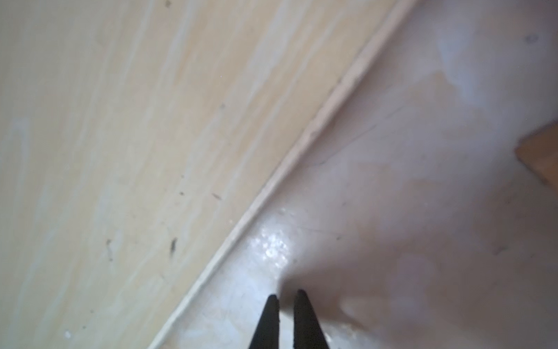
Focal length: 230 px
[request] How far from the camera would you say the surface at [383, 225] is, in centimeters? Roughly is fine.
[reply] about 8 cm
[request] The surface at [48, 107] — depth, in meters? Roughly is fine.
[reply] about 0.11 m
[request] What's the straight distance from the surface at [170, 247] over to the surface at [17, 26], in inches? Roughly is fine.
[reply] about 5 in
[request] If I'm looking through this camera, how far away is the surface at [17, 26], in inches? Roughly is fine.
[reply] about 4 in
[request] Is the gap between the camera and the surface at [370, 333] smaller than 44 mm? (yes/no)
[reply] no
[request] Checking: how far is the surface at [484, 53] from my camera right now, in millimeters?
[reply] about 65 mm
